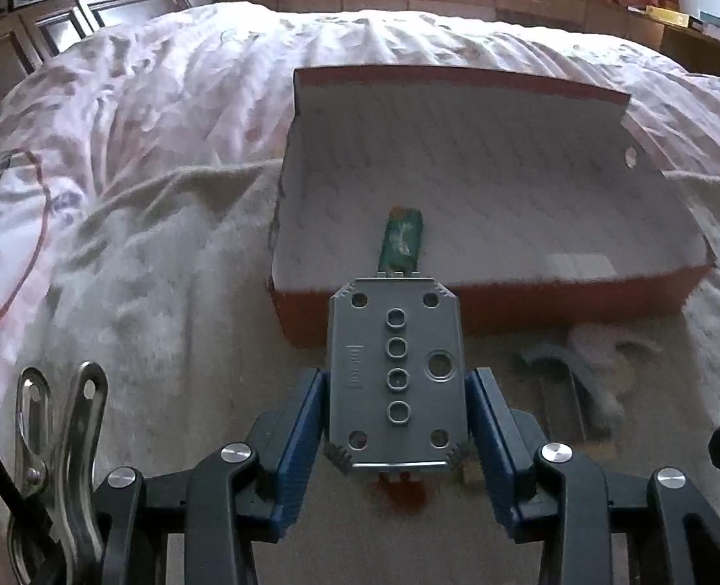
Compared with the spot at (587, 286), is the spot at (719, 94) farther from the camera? yes
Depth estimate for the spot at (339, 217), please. 27.8cm
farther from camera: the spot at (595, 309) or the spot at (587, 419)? the spot at (595, 309)
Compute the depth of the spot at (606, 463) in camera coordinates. 16.7cm
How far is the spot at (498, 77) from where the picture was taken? 25.3cm
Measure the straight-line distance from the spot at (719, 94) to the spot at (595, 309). 77.8cm
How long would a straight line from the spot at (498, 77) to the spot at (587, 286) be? 17.3cm
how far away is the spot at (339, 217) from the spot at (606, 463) 23.2cm
